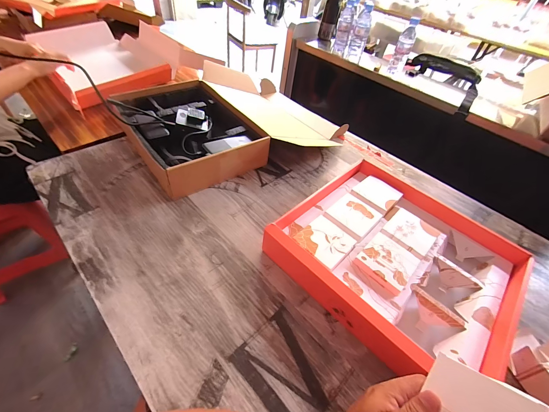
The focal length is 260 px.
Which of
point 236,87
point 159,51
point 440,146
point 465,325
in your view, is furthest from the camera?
point 440,146

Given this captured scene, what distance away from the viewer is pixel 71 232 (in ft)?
1.553

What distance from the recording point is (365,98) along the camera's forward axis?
1808 mm

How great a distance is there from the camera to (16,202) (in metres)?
1.006

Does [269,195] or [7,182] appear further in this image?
[7,182]

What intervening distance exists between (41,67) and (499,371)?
1223 mm

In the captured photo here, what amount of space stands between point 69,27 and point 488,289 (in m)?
1.649

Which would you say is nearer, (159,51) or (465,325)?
(465,325)

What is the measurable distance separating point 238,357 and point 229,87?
834 mm

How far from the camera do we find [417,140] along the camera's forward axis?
1.510m

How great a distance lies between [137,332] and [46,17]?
1338 millimetres

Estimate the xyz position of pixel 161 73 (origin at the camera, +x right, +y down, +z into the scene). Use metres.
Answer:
(-0.369, -0.434, 0.840)

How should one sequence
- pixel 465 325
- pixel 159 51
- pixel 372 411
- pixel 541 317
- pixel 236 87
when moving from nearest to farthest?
pixel 372 411 < pixel 465 325 < pixel 541 317 < pixel 236 87 < pixel 159 51

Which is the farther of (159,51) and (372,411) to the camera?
(159,51)

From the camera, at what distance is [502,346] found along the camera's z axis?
358 mm

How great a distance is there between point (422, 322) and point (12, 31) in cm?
211.8

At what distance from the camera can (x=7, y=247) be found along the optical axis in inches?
49.75

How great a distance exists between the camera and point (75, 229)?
1.583 ft

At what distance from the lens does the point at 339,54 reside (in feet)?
3.805

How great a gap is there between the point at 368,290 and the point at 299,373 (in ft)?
0.536

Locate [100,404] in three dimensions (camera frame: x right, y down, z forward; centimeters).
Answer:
(-61.4, 70.2, 90.6)

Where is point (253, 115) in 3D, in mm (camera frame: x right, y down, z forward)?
(-77, -325, 921)

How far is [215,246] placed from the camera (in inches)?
19.17
